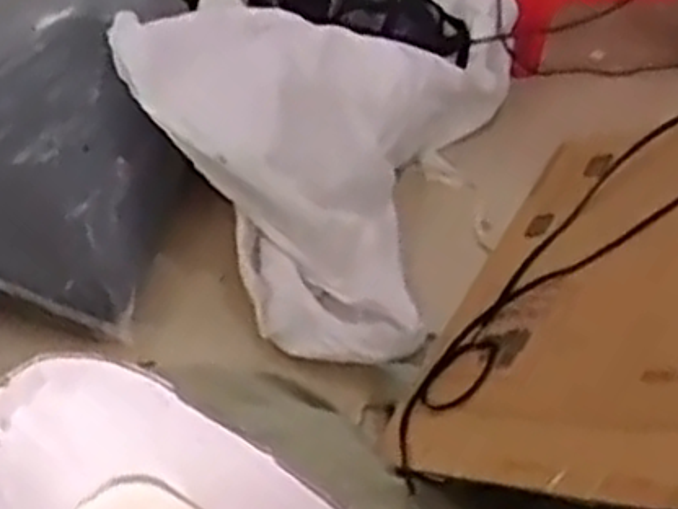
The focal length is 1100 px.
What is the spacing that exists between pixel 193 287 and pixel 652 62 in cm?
83.9

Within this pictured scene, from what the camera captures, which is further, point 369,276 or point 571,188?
point 369,276

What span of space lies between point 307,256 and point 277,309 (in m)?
0.067

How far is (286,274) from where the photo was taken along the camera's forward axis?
1.192 metres

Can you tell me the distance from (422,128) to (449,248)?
18.9 cm

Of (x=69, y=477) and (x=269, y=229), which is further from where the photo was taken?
(x=269, y=229)

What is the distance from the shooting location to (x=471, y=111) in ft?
4.873

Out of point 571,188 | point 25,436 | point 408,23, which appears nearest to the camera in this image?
point 25,436

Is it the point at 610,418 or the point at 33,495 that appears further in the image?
the point at 610,418

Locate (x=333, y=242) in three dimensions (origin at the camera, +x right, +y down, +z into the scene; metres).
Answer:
(-0.008, -0.014, 1.203)

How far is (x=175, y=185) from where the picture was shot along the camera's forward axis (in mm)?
1288

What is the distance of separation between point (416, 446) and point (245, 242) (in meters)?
0.428

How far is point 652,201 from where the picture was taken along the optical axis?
94.8cm

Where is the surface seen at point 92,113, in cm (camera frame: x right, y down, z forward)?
(-28.8, -16.4, 126.3)

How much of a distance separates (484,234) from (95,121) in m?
0.500

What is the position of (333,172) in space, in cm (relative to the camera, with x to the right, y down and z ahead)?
(-0.8, -9.9, 132.3)

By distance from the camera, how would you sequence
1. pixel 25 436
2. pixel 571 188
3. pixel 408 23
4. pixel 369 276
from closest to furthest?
pixel 25 436 < pixel 571 188 < pixel 369 276 < pixel 408 23

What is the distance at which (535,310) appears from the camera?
3.058ft

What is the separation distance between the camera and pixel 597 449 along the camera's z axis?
2.417 ft

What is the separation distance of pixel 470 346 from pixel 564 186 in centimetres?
17.9

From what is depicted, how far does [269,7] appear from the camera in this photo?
1.459 meters

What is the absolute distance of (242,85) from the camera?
4.302 feet

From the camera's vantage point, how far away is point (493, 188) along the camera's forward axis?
4.642ft
